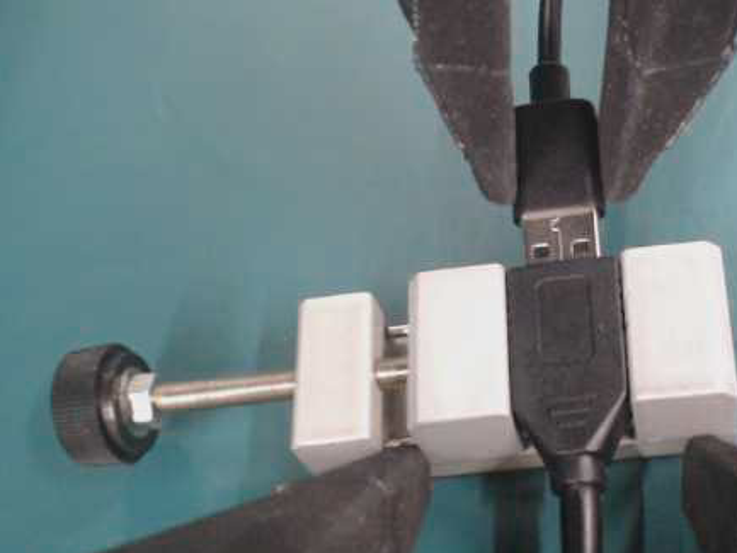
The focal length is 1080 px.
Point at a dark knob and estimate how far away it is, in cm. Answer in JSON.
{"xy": [99, 404], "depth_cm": 16.4}
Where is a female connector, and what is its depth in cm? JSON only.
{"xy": [569, 358], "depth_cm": 14.9}
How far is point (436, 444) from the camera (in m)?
0.154
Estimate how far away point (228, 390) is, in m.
0.170
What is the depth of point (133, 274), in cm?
19.7
